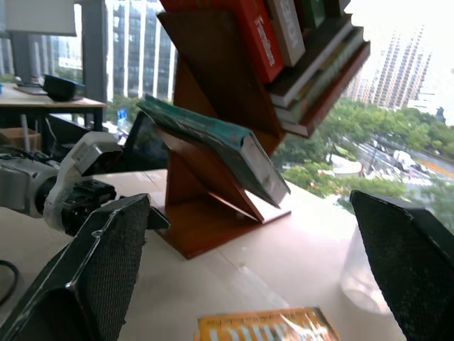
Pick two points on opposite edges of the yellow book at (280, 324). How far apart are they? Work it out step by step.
True size ≈ 15.8 cm
Edge pixels: (198, 324), (328, 324)
Size in the image = 328 - 198 = 130 px
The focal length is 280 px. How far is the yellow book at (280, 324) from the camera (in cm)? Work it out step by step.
Distance from the camera = focal length · true size / size in the image = 280 · 15.8 / 130 = 34.0 cm
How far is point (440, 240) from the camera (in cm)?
6.5
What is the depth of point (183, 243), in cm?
45.7
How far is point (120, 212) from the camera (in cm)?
7.8
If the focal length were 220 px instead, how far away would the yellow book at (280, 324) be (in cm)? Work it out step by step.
Distance from the camera = focal length · true size / size in the image = 220 · 15.8 / 130 = 26.7 cm
